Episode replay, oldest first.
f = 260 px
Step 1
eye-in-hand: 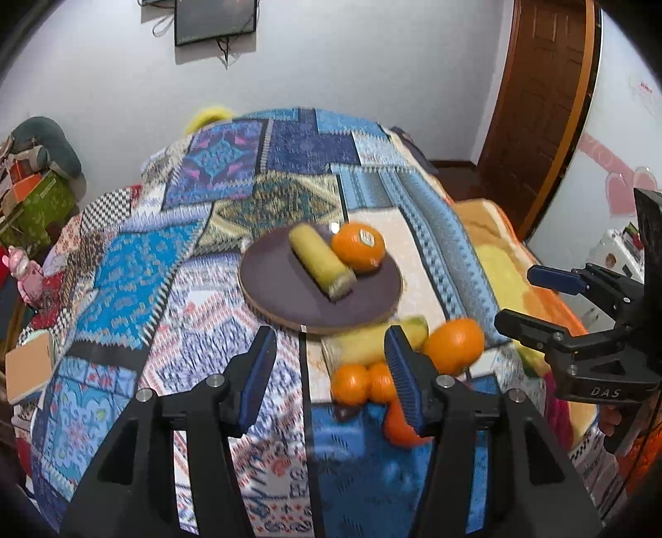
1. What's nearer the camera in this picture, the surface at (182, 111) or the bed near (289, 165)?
the bed near (289, 165)
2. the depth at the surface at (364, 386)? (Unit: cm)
18.3 cm
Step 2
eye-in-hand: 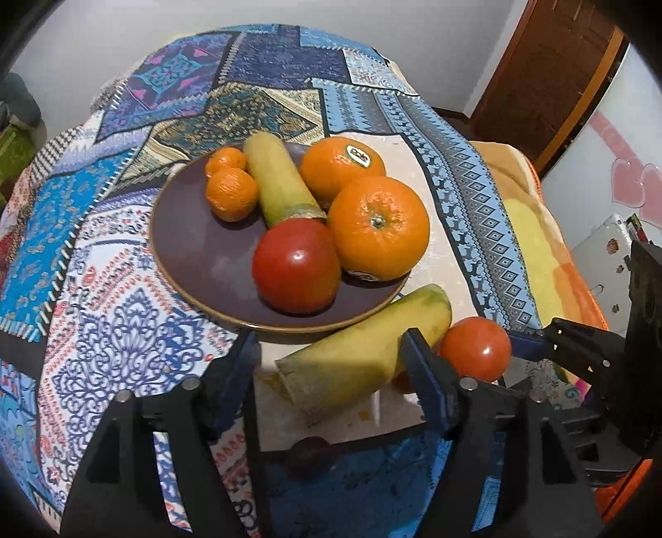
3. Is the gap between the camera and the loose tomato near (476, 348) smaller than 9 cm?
no
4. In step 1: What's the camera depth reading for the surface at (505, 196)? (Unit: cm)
168.1 cm
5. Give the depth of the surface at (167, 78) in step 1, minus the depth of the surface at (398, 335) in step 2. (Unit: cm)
66.4 cm
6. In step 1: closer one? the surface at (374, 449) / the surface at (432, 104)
the surface at (374, 449)
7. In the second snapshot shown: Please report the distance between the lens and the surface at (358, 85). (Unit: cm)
33.2 cm
